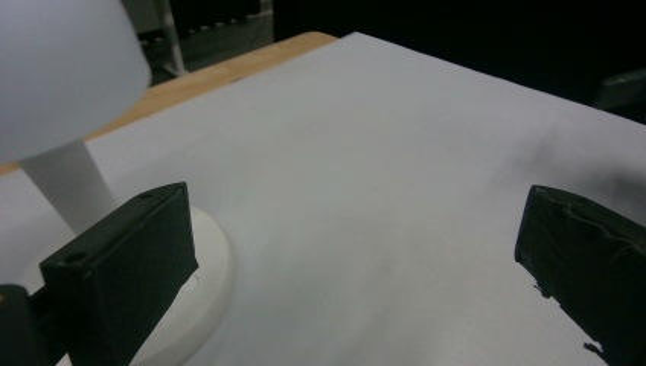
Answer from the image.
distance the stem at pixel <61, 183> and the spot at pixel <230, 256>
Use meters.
The spot at pixel <230, 256> lies at a distance from the stem at pixel <61, 183> of about 0.103 m.
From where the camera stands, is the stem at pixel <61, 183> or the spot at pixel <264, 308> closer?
Between the stem at pixel <61, 183> and the spot at pixel <264, 308>, the lens is nearest to the stem at pixel <61, 183>.
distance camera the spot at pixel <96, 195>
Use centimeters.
Seen from the camera, the spot at pixel <96, 195> lies at a depth of 14.5 cm.
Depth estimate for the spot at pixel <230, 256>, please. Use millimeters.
In camera coordinates, the spot at pixel <230, 256> has a depth of 211 mm.
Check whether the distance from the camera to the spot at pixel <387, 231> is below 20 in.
Yes
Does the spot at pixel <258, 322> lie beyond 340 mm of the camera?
No
